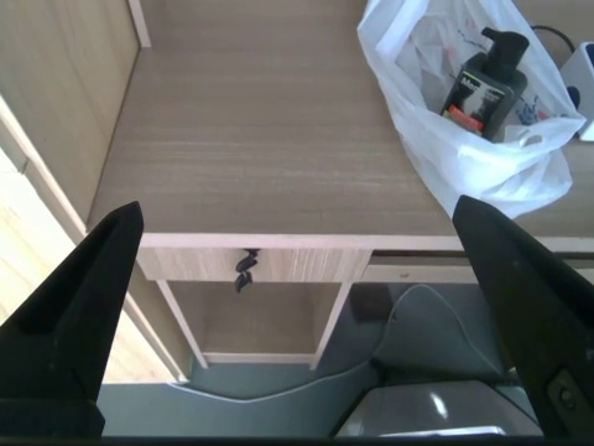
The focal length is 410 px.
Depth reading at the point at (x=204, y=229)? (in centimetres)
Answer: 42.8
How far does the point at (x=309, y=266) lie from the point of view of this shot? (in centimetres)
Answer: 52.9
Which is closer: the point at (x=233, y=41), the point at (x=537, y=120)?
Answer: point at (x=537, y=120)
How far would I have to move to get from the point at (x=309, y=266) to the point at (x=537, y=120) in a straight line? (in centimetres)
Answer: 30.3
